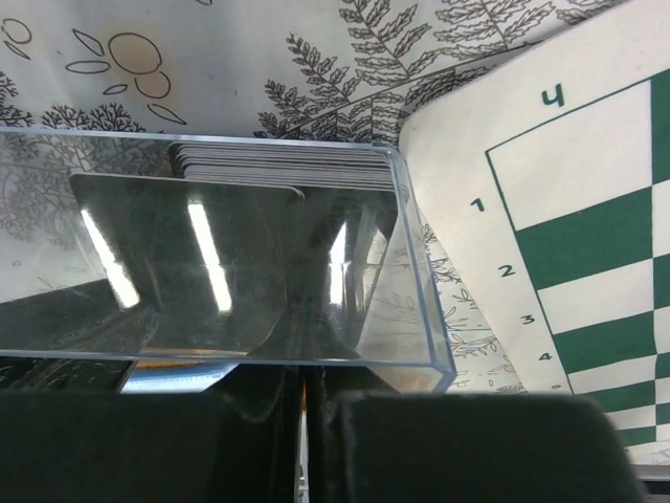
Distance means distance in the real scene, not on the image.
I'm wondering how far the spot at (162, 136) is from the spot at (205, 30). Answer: Somewhere around 1.2 inches.
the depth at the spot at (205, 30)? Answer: About 3.7 inches from the camera.
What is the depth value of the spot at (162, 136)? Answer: It's 4.4 inches away.
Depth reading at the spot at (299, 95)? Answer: 4.2 inches, roughly.
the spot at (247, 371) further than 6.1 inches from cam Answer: No
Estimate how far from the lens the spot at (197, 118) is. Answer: 4.3 inches or so.
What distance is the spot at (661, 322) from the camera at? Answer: It's roughly 7.4 inches from the lens.
